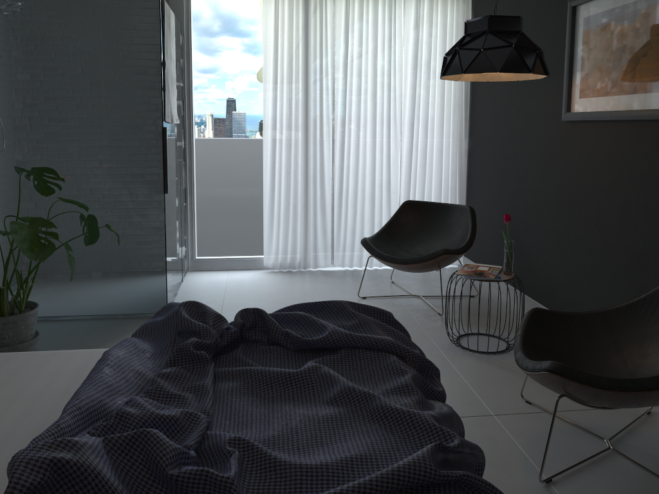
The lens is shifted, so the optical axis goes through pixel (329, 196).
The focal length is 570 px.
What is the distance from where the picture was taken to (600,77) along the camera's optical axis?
316cm

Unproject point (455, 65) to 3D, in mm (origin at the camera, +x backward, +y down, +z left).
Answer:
(-3080, -710, -682)

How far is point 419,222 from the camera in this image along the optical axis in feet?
15.1

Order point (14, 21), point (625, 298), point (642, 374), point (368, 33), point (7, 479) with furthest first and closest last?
point (368, 33), point (14, 21), point (625, 298), point (642, 374), point (7, 479)

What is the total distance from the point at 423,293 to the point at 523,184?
112 cm

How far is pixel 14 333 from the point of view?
3.01m

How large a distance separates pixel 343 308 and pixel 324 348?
0.21 m

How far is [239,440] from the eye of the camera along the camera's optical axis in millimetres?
1340

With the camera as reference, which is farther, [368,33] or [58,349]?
[368,33]

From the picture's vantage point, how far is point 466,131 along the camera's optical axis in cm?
513

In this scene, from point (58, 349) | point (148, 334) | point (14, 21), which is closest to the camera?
point (148, 334)

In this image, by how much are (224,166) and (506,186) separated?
7.82 feet

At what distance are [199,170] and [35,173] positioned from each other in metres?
1.86

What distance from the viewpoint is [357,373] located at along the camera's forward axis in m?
1.71

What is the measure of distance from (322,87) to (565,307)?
8.51 feet

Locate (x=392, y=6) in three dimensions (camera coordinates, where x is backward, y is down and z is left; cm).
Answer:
(-487, -163, -54)

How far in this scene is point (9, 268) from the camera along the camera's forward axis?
368 cm

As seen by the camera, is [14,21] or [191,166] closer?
[14,21]

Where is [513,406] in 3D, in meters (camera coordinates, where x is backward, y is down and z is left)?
(-2.65, 0.98, -0.86)

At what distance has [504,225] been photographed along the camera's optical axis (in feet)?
14.5

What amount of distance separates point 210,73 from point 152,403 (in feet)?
12.4

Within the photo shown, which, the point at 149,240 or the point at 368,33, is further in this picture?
the point at 368,33

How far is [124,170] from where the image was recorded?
3694mm
